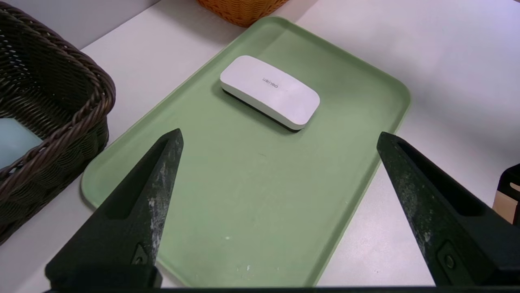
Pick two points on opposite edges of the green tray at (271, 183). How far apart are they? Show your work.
Real span ≈ 27.2 cm
Edges: (154, 108), (352, 215)
Span in pixels = √((352 − 154)² + (215 − 108)²) = 225 px
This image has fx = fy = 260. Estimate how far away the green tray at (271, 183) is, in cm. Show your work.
Depth = focal length × real span / span in pixels = 260 × 27.2 / 225 = 31.4 cm
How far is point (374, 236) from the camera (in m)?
0.287
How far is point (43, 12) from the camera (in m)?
0.319
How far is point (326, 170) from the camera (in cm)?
31.9
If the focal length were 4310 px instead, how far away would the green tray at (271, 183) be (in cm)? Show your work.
Depth = focal length × real span / span in pixels = 4310 × 27.2 / 225 = 521.0 cm
